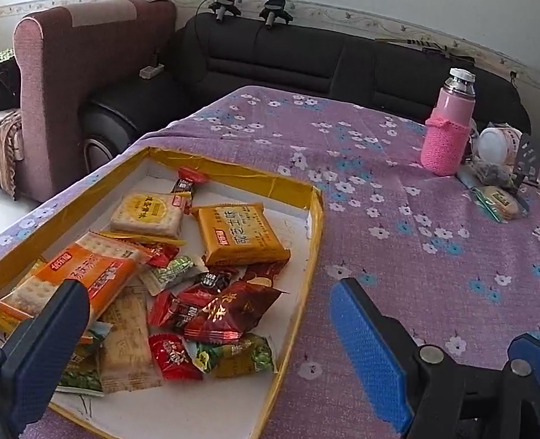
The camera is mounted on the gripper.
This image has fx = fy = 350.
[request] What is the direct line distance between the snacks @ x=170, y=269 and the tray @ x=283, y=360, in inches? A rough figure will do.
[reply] 5 inches
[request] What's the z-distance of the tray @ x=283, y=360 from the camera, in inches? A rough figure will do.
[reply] 8 inches
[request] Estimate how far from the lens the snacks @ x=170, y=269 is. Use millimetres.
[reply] 285 millimetres
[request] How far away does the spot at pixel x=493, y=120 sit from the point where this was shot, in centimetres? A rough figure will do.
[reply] 137 centimetres
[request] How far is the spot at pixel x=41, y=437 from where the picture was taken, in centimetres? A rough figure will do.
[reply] 16 centimetres
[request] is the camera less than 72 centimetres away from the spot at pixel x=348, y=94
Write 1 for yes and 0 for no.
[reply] 0
